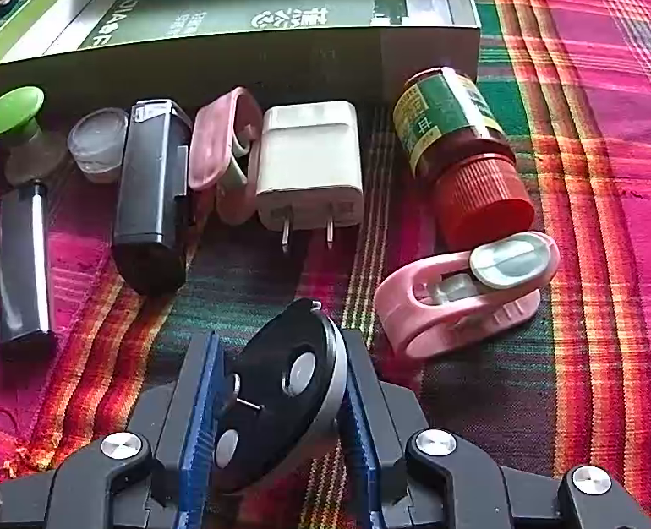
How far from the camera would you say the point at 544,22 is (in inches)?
9.12

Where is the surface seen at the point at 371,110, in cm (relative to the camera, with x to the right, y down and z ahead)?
(1.9, -6.0, 19.9)

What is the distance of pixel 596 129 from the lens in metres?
0.182

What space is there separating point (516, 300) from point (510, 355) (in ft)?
0.053

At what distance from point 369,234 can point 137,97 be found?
0.400 ft

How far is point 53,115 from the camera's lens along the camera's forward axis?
21.9 centimetres

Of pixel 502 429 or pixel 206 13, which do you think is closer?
pixel 502 429

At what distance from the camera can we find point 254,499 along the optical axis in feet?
0.391

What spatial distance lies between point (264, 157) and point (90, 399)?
0.301 feet

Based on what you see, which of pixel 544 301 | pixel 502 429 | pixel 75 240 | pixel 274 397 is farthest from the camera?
pixel 75 240

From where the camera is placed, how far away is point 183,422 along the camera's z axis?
83 mm

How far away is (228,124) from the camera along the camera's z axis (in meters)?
0.167

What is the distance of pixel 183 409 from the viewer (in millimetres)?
86

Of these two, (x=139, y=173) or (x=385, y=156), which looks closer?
(x=139, y=173)

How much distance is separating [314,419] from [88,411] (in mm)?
80

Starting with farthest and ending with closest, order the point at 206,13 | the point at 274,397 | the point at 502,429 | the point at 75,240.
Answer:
the point at 206,13 → the point at 75,240 → the point at 502,429 → the point at 274,397

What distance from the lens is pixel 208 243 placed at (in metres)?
0.168

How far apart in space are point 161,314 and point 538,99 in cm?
16.6

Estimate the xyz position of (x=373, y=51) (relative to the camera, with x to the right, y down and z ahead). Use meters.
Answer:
(0.019, -0.078, 0.181)

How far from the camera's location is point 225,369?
11.6cm

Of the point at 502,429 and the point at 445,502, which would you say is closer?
the point at 445,502

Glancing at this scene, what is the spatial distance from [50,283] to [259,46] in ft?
0.380

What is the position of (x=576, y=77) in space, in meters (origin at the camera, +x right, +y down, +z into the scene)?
(0.113, -0.079, 0.201)
